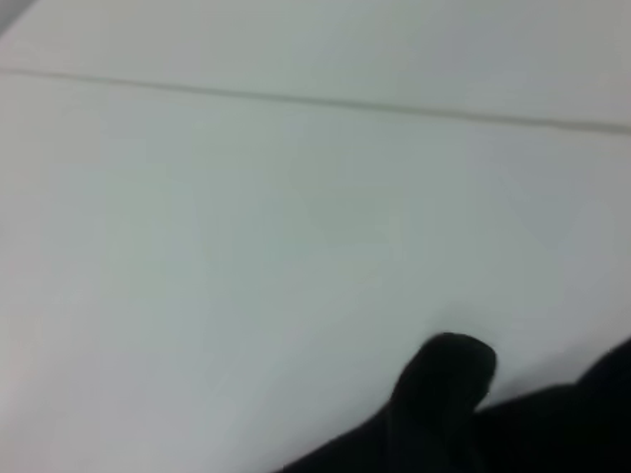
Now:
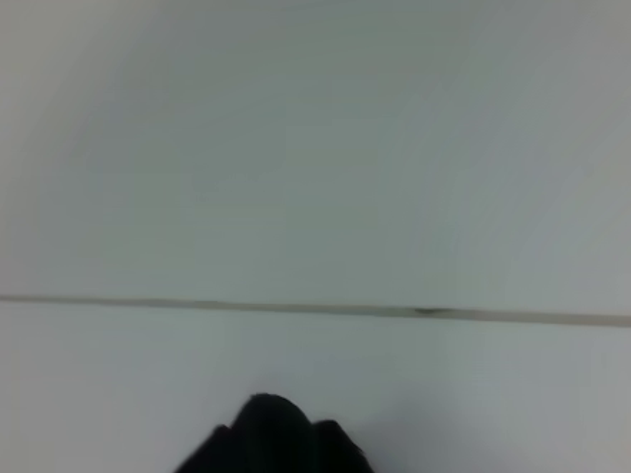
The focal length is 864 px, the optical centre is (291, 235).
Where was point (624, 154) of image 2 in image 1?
out of view
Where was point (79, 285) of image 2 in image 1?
[510, 105]
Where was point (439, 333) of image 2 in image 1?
out of view
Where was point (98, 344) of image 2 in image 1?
[540, 170]
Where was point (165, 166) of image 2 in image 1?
out of view
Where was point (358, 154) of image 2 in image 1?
out of view
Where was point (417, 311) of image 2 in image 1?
out of view
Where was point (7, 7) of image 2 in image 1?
out of view
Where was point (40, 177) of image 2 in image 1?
out of view
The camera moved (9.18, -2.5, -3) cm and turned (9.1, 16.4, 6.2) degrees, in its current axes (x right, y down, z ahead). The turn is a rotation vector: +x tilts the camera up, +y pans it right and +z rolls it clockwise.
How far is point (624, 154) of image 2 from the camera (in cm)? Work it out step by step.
Match in image 1: out of view, so can't triangulate
Depth ≈ 40.8 cm
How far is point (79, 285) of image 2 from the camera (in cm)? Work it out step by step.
Match in image 1: (510, 105)
Lens distortion: small
Corrected for the turn = (510, 105) rotated by (-9.1, -16.4, -6.2) degrees = (250, 237)
Disparity in x = 250 - 79 = 171 px
Pixels from centre = 250 - 291 = -41 px
Depth = (focal length * move right - pixels from centre * move ahead) / disparity = (864 * 9.18 - (-41) * (-3)) / 171 = (7931.52 - 123) / 171 = 7808.52 / 171 = 45.7 cm
